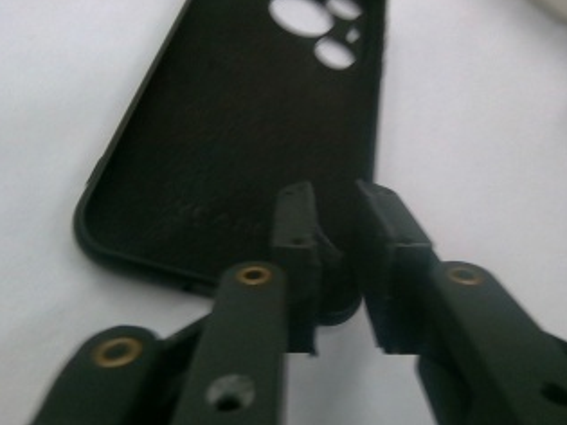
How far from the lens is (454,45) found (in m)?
0.201

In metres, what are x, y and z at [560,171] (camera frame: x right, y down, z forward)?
(0.129, -0.019, 0.177)

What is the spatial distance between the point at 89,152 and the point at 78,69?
1.28 inches

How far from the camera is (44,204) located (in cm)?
10.4

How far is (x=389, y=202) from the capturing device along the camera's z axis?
0.295 feet

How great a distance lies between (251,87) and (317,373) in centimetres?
9.8

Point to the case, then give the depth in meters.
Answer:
(245,130), 0.131 meters

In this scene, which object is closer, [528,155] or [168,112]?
[168,112]

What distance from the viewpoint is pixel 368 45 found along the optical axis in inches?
6.79

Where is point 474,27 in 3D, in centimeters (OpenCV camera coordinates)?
(10.8, -10.4, 21.5)

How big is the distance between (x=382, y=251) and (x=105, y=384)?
0.172 feet

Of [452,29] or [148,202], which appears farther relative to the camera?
[452,29]

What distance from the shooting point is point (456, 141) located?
0.543 ft

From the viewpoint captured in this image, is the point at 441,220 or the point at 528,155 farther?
the point at 528,155

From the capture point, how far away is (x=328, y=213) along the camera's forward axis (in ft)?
0.373

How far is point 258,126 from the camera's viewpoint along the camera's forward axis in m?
0.133

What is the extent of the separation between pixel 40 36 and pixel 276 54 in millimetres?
81

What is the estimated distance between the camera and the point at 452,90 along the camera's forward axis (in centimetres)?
18.2
